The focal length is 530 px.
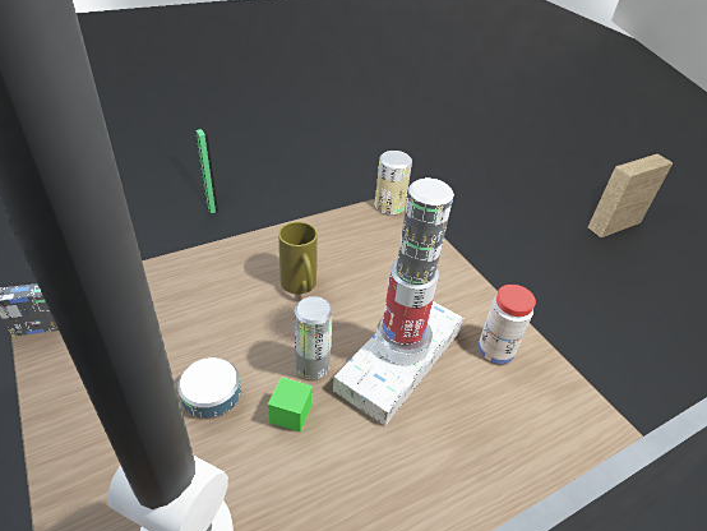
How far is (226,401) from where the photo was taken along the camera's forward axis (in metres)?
0.74

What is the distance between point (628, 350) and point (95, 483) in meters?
1.96

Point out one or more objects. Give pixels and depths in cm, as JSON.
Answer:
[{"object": "box", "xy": [391, 379], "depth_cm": 77.0}, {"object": "jar", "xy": [507, 323], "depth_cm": 78.2}, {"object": "can", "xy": [209, 387], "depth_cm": 74.4}, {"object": "cube", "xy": [290, 403], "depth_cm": 71.9}]

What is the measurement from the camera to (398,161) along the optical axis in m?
1.06

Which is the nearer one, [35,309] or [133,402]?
[133,402]

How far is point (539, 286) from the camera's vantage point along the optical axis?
2.28m

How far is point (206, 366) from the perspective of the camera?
0.77 metres

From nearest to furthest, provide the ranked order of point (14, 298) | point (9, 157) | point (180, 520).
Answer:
1. point (9, 157)
2. point (180, 520)
3. point (14, 298)

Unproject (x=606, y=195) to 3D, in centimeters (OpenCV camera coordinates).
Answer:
(118.9, -32.8, 246.9)

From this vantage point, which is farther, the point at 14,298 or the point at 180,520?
the point at 14,298

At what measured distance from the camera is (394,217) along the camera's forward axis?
3.684 ft

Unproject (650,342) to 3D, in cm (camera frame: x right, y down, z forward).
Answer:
(117.8, 30.5, 208.2)

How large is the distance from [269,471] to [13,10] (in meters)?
0.61

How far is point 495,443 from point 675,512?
4.068ft

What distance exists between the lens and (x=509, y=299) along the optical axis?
2.556 ft

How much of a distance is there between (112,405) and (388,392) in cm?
44.1

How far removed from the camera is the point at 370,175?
9.355 ft

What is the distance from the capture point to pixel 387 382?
30.18 inches
